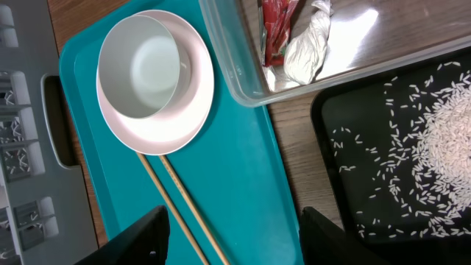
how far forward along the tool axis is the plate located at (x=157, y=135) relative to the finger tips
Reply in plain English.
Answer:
Estimated 8.9 inches.
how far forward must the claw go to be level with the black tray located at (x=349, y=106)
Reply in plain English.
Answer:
6.6 inches ahead.
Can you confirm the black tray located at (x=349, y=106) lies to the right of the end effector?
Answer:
yes
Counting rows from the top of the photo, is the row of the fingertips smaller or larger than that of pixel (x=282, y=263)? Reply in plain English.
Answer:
The row number is smaller for the fingertips.
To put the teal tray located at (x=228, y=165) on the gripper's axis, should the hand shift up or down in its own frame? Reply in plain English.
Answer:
It's down.
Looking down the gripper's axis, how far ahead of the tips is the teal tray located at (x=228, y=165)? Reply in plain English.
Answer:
Estimated 7.4 inches.
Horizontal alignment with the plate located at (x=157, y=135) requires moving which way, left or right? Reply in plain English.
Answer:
Easy: left.
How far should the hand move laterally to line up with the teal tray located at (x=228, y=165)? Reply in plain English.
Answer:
Estimate: 0.3 inches left.
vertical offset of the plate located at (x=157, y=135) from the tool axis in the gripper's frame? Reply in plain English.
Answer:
Move 2.8 inches down.
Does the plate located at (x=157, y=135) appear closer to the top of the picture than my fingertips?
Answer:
Yes.
